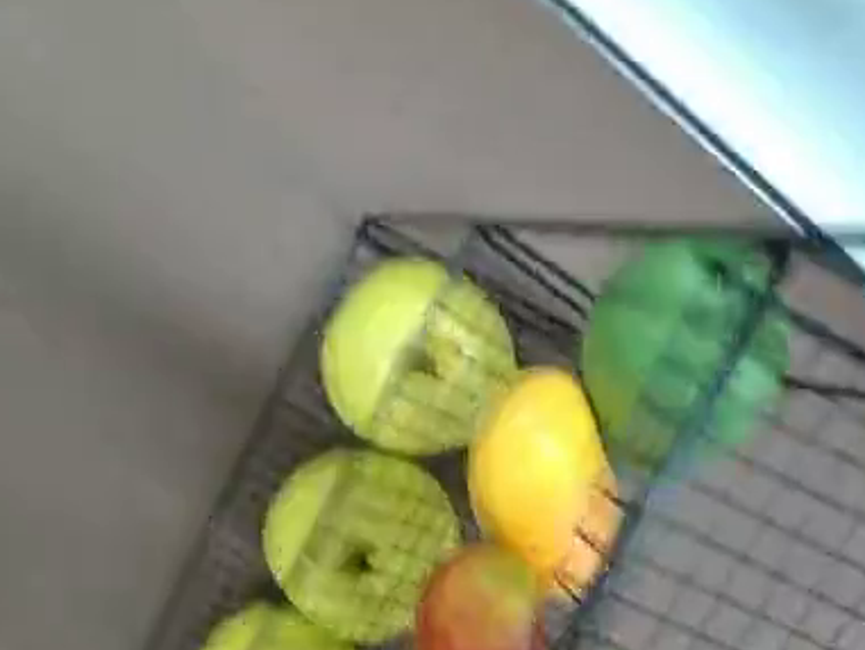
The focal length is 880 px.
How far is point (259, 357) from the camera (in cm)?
56.8
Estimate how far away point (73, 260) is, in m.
0.55
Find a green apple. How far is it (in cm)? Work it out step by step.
Location: (418, 360)
Opposite edges: (361, 436), (465, 280)
Span in pixels = sqrt((465 - 361)**2 + (436 - 280)**2) = 187 px
Actual span ~ 10.4 cm
Distance from the camera = focal length * actual span / span in pixels = 880 * 10.4 / 187 = 48.9 cm
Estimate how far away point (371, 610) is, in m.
0.49
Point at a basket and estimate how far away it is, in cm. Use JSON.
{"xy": [822, 560], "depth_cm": 62.2}
